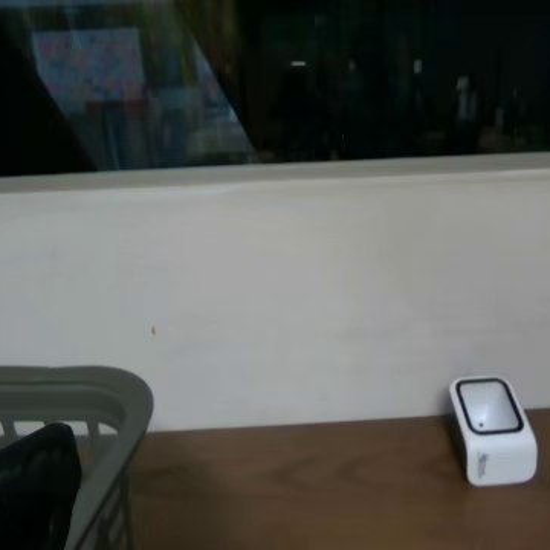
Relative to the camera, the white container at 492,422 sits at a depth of 632 millimeters.
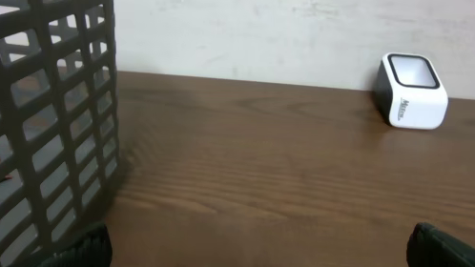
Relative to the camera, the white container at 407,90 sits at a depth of 472 millimeters.
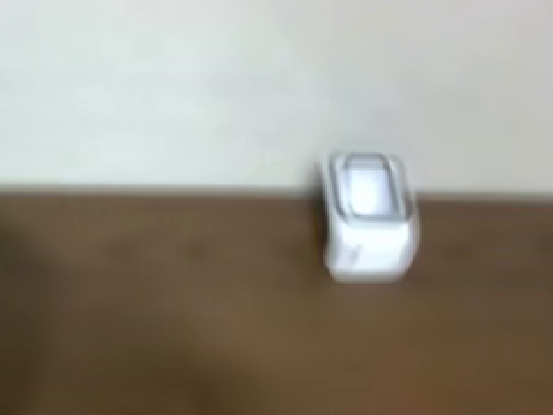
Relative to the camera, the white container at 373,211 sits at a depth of 628 millimeters.
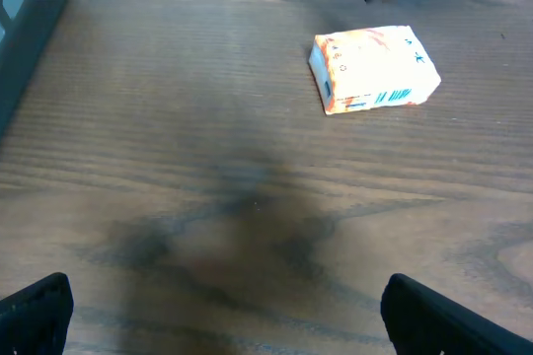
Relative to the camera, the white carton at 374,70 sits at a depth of 208 millimeters.
